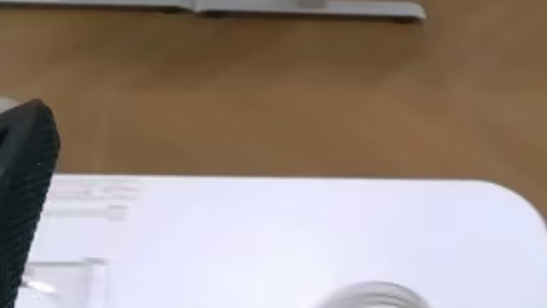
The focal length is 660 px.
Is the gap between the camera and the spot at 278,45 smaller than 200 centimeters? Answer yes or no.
yes
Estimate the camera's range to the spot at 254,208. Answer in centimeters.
31.6 centimeters
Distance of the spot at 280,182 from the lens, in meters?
0.329 meters
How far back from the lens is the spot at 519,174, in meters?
1.348 meters
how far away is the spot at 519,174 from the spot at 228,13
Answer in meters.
0.787 meters
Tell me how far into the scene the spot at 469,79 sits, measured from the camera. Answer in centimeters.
154.6 centimeters
